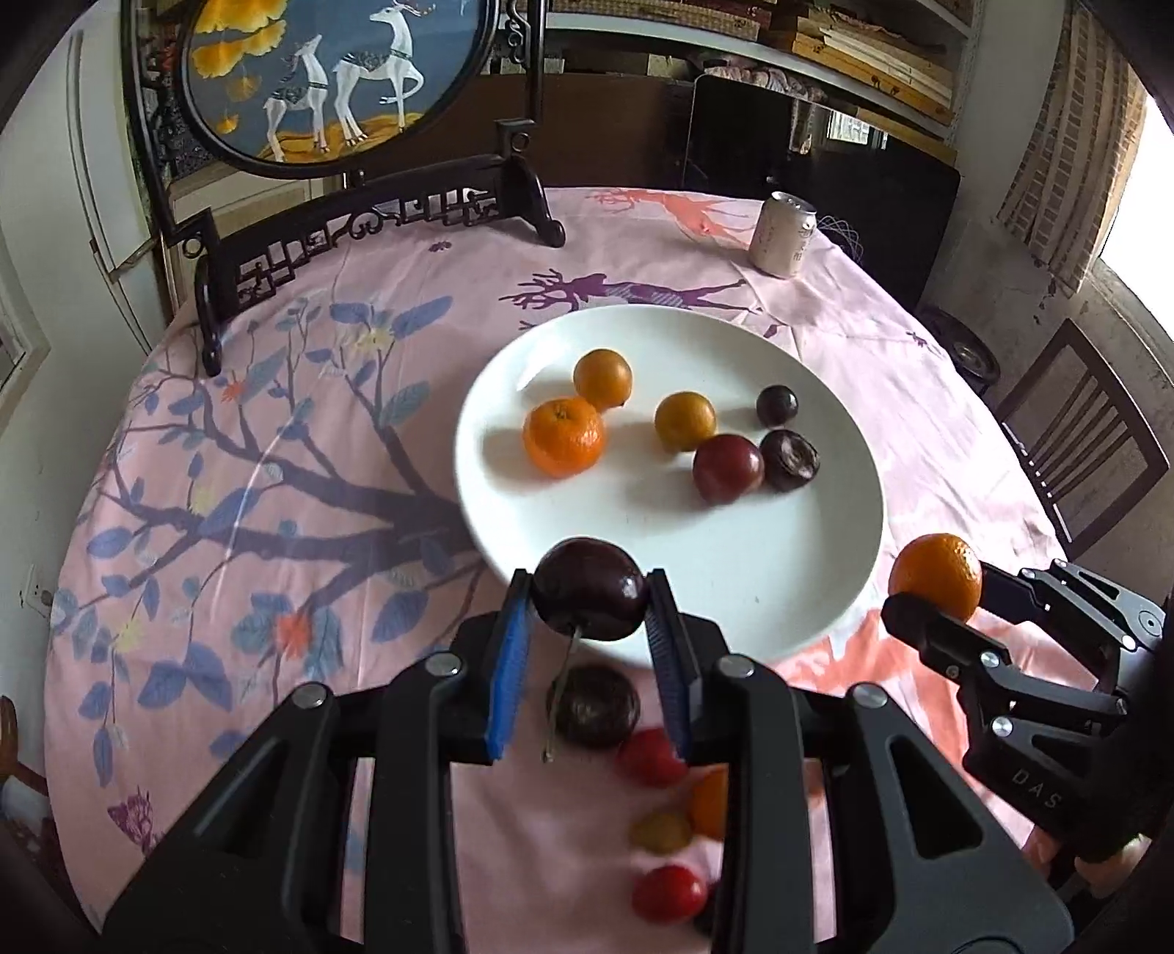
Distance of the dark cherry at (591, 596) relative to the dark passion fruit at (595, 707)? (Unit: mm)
Best guess: 97mm.

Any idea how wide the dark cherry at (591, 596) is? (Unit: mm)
Maybe 30mm.

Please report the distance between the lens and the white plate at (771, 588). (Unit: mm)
223mm from the camera.

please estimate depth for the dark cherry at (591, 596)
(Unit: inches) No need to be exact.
4in from the camera.

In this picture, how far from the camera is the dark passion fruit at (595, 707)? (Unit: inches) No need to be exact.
Maybe 7in.

